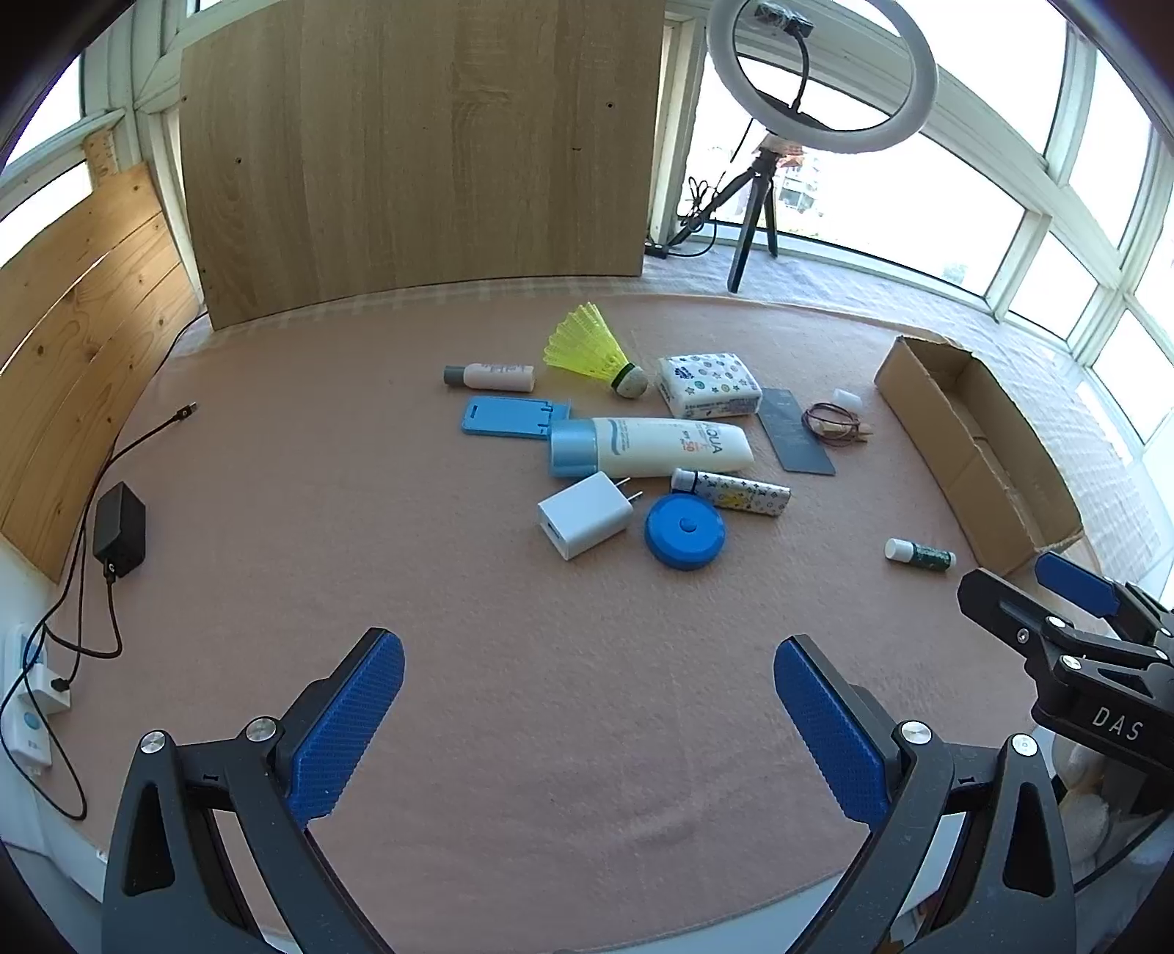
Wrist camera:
- the white charger at pixel (588, 511) range from camera: 0.26 m
- distance from the cardboard box at pixel (968, 452) to the white charger at pixel (588, 511): 0.33 m
- width (the white charger at pixel (588, 511)): 0.05 m
- the cardboard box at pixel (968, 452) distance from lens: 0.29 m
